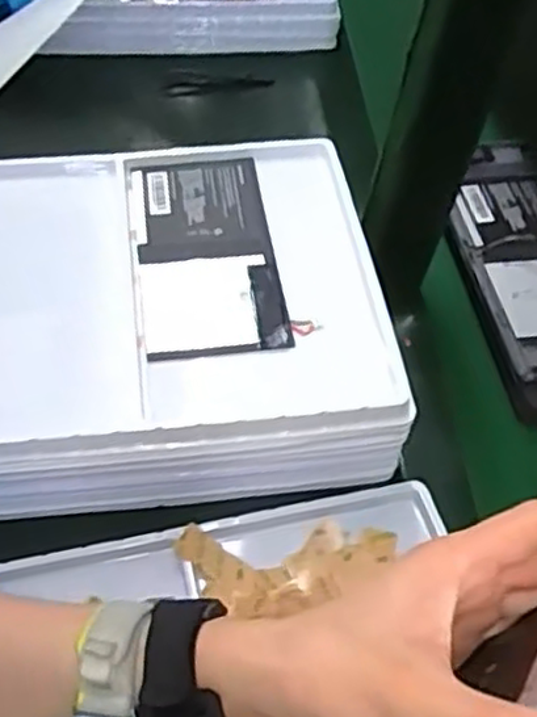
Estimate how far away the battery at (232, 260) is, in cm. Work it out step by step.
Edge pixels: (212, 161), (231, 354)
Physical span ≈ 13.3 cm
Apparent span = sqrt((231 - 212)^2 + (354 - 161)^2) = 194 px
Focal length ≈ 820 px
Depth = focal length * physical span / apparent span = 820 * 13.3 / 194 = 56.2 cm
